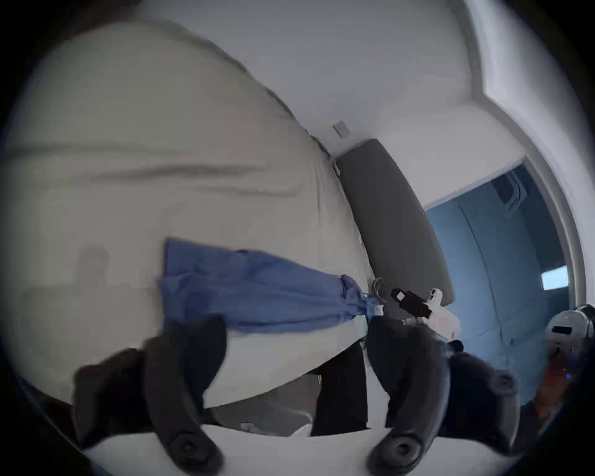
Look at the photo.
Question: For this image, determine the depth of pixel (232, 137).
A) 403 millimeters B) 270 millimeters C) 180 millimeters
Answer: A

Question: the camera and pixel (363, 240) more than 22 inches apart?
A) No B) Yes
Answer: B

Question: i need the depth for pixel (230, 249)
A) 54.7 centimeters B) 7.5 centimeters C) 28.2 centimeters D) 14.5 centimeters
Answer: C

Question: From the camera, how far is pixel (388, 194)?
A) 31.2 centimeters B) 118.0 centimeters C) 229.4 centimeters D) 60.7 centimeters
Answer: B

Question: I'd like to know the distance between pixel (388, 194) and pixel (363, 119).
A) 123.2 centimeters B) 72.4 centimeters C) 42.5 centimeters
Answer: B

